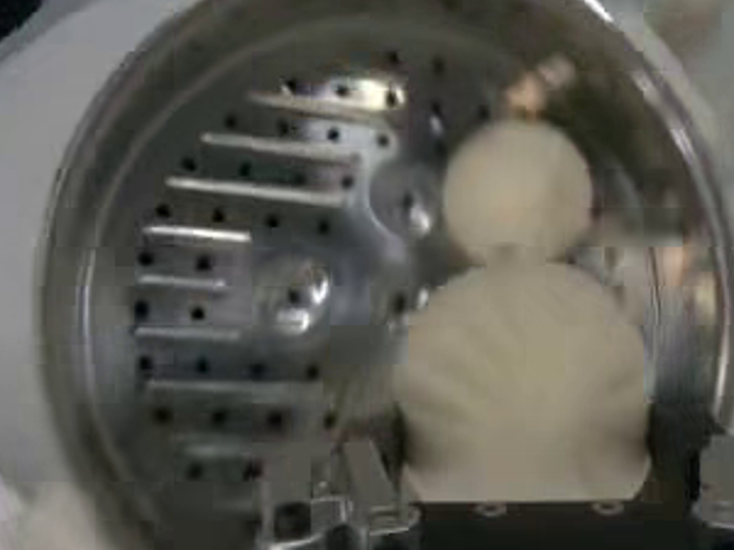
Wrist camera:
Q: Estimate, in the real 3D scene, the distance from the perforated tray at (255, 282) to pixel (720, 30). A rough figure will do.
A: 45 cm
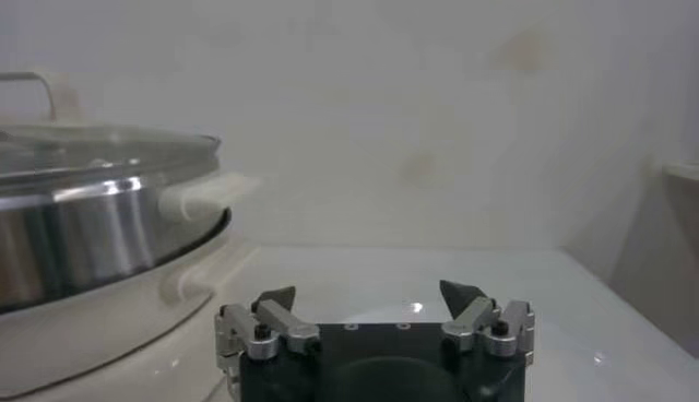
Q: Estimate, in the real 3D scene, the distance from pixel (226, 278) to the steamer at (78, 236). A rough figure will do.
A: 10 cm
